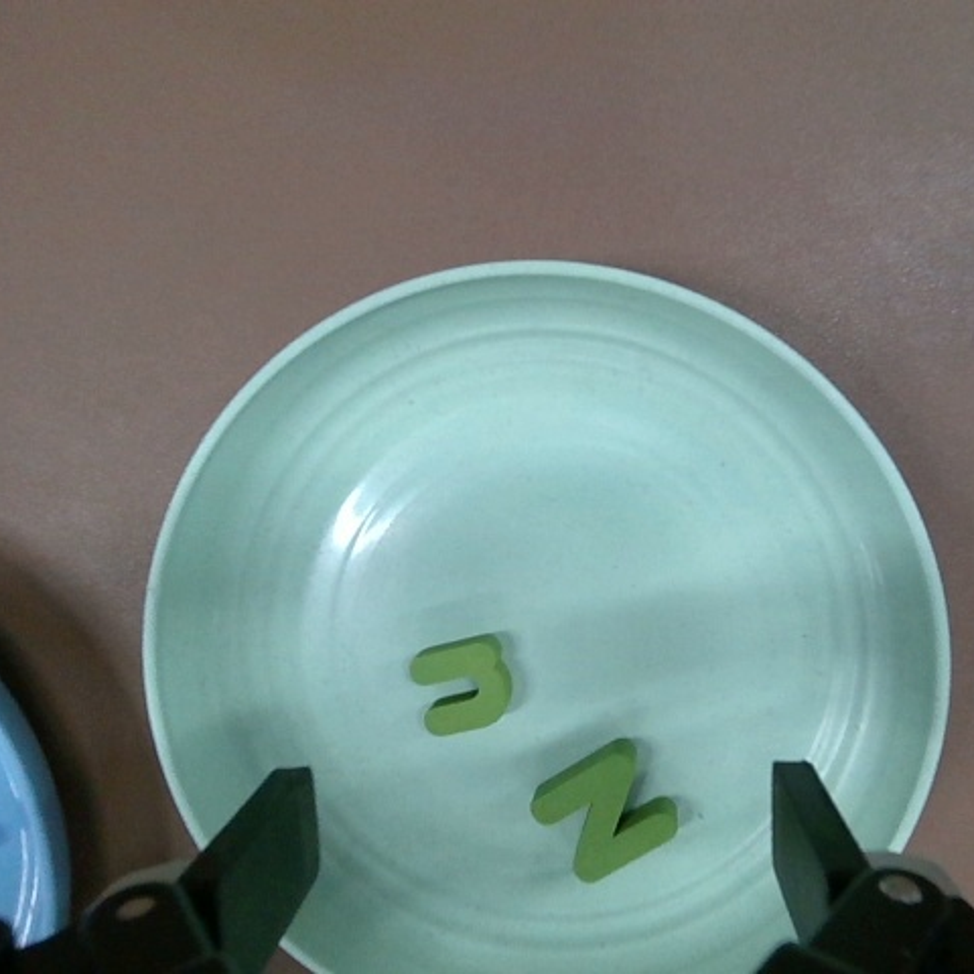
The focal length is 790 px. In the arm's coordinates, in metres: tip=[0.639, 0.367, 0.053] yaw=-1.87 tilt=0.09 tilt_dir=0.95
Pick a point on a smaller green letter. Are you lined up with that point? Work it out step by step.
Smaller green letter: at (492, 686)
Spot straight below the gripper: (573, 692)
Offset right in the image ≈ -0.021 m
Offset up in the image ≈ 0.004 m
Image right, in the arm's axes = (cos(yaw), sin(yaw)) = (cos(-1.87), sin(-1.87)) = (-0.295, -0.956)
Image up, in the arm's axes = (-sin(yaw), cos(yaw)) = (0.956, -0.295)
Move = offset right * image right + offset up * image up = -0.021 * (-0.295, -0.956) + 0.004 * (0.956, -0.295) = (0.010, 0.019) m
Target = tip + move = (0.639, 0.367) + (0.010, 0.019) = (0.649, 0.386) m
Distance to move = sqrt(0.010^2 + 0.019^2) = 0.021 m
Lined up (within 0.02 m)? 0.021 >= 0.02, so no
